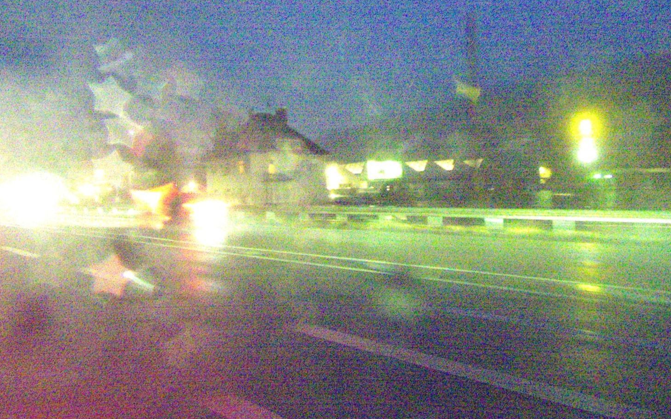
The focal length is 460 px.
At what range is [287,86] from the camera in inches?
90.8

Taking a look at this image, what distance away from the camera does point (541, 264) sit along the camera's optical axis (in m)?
8.65

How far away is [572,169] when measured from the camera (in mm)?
44508

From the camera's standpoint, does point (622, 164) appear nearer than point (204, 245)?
No

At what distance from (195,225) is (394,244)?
7913mm

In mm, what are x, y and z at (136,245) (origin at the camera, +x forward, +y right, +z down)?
(12960, -5669, 991)

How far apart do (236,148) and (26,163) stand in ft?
117

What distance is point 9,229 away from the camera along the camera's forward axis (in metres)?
20.0

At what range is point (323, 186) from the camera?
66.8 meters

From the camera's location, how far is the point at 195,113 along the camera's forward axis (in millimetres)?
2772

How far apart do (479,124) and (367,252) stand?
49.1ft

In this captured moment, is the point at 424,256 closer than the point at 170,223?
Yes

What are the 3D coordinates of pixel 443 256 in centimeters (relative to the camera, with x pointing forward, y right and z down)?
(996, 230, 97)

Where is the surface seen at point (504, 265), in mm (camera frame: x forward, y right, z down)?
(8604, 3115, 997)

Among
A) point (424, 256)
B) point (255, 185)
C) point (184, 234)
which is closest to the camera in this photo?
point (424, 256)

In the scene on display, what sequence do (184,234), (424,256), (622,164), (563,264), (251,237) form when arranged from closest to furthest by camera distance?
(563,264) → (424,256) → (251,237) → (184,234) → (622,164)

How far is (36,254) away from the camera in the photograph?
11.4 meters

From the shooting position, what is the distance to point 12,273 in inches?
339

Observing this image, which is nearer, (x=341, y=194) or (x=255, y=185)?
(x=255, y=185)

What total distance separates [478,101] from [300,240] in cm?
1401

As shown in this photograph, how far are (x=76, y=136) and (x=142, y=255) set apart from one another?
2287cm

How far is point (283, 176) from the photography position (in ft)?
194

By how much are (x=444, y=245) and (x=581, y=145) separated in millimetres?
44196
